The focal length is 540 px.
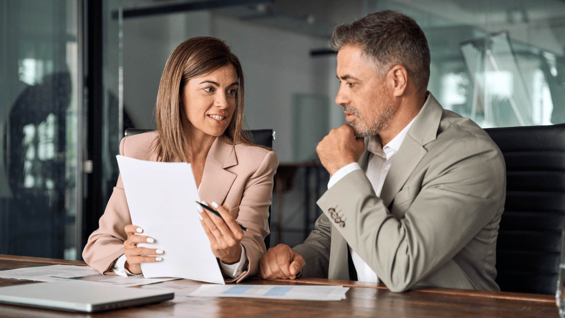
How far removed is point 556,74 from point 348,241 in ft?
9.83

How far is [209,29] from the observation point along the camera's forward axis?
7.93 m

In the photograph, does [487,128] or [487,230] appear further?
[487,128]

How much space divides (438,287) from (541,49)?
297 cm

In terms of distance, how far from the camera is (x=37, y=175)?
10.7 feet

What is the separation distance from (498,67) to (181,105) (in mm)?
2757

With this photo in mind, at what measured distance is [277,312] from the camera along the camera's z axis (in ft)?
2.95

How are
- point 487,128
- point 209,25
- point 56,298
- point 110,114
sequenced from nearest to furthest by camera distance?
point 56,298 → point 487,128 → point 110,114 → point 209,25

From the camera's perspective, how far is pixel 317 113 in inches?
392

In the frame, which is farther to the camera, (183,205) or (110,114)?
(110,114)

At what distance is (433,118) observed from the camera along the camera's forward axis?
135 centimetres

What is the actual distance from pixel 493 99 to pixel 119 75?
2.53 metres

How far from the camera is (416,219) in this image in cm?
114

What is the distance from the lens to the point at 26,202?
3219mm

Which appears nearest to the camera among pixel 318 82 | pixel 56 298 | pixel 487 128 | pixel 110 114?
pixel 56 298

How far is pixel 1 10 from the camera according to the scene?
3.10 meters

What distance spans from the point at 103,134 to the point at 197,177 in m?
2.05

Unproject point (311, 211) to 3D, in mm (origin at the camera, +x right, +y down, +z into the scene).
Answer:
(462, 832, 8672)

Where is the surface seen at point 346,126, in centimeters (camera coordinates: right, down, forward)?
(16, -8, 138)

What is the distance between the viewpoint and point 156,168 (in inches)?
42.5

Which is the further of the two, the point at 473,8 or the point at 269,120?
the point at 269,120

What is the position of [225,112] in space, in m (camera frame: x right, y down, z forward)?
(-0.18, -0.14, 1.67)

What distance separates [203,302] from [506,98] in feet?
10.7
